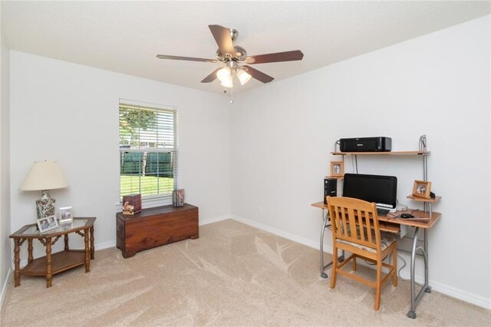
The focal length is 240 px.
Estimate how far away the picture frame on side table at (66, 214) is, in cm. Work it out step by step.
Edge pixels: (66, 206), (66, 222)
Physical size ≈ 17.9 cm
Size in the image = 222 − 206 = 16 px
Depth = focal length × physical size ÷ size in the image = 240 × 17.9 ÷ 16 = 268.5 cm
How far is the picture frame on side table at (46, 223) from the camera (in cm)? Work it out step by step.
Edge pixels: (37, 227), (57, 221)
Physical size ≈ 22.1 cm
Size in the image = √((57 − 37)² + (227 − 221)²) = 21 px
Depth = focal length × physical size ÷ size in the image = 240 × 22.1 ÷ 21 = 252.6 cm
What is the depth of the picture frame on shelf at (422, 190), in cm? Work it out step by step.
Edge pixels: (412, 189), (431, 189)
Physical size ≈ 16.9 cm
Size in the image = 431 − 412 = 19 px
Depth = focal length × physical size ÷ size in the image = 240 × 16.9 ÷ 19 = 213.5 cm
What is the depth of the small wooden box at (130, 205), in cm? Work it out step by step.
Edge pixels: (131, 194), (131, 214)
Physical size ≈ 27.2 cm
Size in the image = 214 − 194 = 20 px
Depth = focal length × physical size ÷ size in the image = 240 × 27.2 ÷ 20 = 326.4 cm
